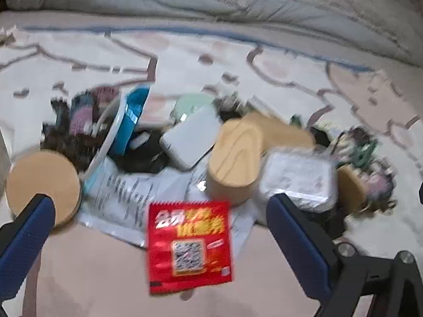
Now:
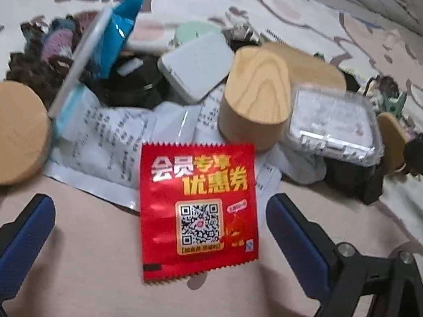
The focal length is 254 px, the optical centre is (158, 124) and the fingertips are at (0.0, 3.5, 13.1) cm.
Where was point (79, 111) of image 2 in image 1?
[102, 177]
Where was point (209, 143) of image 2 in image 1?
[196, 201]
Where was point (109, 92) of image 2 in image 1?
[124, 161]
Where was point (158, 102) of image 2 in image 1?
[161, 168]
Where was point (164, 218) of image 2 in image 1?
[164, 251]
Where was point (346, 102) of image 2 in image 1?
[312, 160]
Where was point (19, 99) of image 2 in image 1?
[57, 166]
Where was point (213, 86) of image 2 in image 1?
[203, 154]
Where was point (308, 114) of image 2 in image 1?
[276, 173]
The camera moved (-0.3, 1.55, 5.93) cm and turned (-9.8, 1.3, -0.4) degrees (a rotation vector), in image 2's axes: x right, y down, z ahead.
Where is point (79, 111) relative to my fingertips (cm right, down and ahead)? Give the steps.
In image 1: (102, 177)
Lens distortion: small
Without the rotation = (102, 177) rotated by (9.8, -1.3, 0.4) degrees = (97, 133)
Disparity in y = 133 − 111 = 22 px
Pixels from centre = 133 − 124 = 9 px
Depth = (focal length × move down − pixels from centre × move ahead) ÷ disparity = (254 × 1.55 − 9 × 5.93) ÷ 22 = (393.7 − 53.37) ÷ 22 = 340.33 ÷ 22 = 15.5 cm
Right of the camera ≈ -5.0 cm
Down from the camera ≈ -0.9 cm
Offset = (right, down, depth) − fingertips = (-5.0, -0.9, 15.5) − (0.0, 3.5, 13.1) = (-5.0, -4.4, 2.4) cm
Is that point where the fingertips would close? no
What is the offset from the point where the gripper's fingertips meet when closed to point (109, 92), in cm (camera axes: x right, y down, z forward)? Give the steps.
In image 1: (124, 161)
Lens distortion: small
Without the rotation = (124, 161) rotated by (9.8, -1.3, 0.4) degrees = (118, 117)
Disparity in y = 117 − 92 = 25 px
Pixels from centre = 117 − 124 = -7 px
Depth = (focal length × move down − pixels from centre × move ahead) ÷ disparity = (254 × 1.55 − (-7) × 5.93) ÷ 25 = (393.7 − (-41.51)) ÷ 25 = 435.21 ÷ 25 = 17.4 cm
Right of the camera = (x − centre x) × depth ÷ focal length = (109 − 158) × 17.4 ÷ 254 = -3.4 cm
Down from the camera = (y − centre y) × depth ÷ focal length = (92 − 124) × 17.4 ÷ 254 = -2.2 cm
Offset = (right, down, depth) − fingertips = (-3.4, -2.2, 17.4) − (0.0, 3.5, 13.1) = (-3.4, -5.7, 4.3) cm
Is that point where the fingertips would close? no
